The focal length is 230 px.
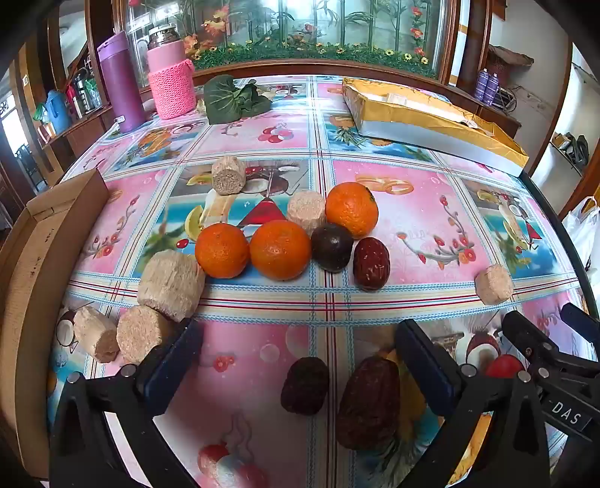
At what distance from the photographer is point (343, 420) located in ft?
0.233

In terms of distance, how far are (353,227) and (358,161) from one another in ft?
0.348

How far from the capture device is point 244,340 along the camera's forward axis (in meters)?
0.109

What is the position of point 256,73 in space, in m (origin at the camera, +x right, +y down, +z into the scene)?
(-0.211, -0.891, 0.878)

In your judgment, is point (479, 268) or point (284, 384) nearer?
point (284, 384)

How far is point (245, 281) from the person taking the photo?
0.425 feet

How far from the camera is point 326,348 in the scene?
10.7cm

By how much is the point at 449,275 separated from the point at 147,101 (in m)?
0.712

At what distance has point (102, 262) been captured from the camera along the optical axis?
136 millimetres

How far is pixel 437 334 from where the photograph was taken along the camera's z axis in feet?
0.355

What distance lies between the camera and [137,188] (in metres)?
0.190

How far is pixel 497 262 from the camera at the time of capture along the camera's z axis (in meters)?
0.136

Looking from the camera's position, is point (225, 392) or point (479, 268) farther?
point (479, 268)

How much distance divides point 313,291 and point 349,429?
75 mm

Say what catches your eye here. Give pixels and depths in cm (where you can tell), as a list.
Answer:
- pink knit-sleeved jar (171, 79): 25.5 cm
- purple flask (120, 83)
- green leafy vegetable (233, 100): 26.6 cm

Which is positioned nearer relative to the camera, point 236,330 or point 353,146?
point 236,330

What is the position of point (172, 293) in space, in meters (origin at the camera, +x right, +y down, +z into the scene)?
(-0.059, 0.019, 0.095)

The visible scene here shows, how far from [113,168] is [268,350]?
312 mm
